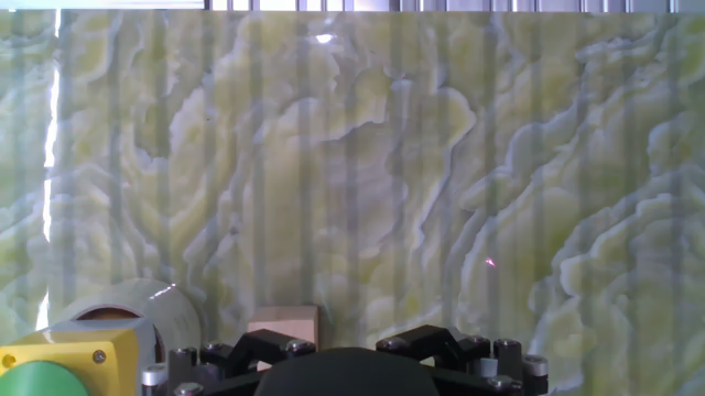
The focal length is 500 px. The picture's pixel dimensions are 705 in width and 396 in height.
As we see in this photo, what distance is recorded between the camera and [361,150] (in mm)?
429

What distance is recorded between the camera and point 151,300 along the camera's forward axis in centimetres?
38.5

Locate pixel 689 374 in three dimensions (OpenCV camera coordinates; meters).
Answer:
(0.292, 0.159, 0.435)

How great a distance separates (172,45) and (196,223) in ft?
0.503

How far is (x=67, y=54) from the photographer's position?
1.390 feet

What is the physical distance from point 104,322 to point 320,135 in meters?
0.217

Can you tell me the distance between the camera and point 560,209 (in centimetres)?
43.3

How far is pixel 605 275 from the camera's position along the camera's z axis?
43.4cm

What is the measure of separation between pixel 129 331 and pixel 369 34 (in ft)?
0.974

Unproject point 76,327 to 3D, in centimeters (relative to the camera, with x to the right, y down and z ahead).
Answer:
(-19.0, 9.1, 34.0)

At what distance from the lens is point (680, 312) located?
43.5 centimetres

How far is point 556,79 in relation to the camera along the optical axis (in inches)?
17.09

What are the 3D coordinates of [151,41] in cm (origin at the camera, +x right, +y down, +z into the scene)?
(-17.4, -13.0, 42.5)

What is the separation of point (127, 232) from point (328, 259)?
0.173 m

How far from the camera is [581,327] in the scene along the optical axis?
43.3cm

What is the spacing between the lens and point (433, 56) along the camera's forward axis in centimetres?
43.1

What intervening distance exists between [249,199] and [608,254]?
1.032 ft

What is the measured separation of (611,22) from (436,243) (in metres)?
0.246
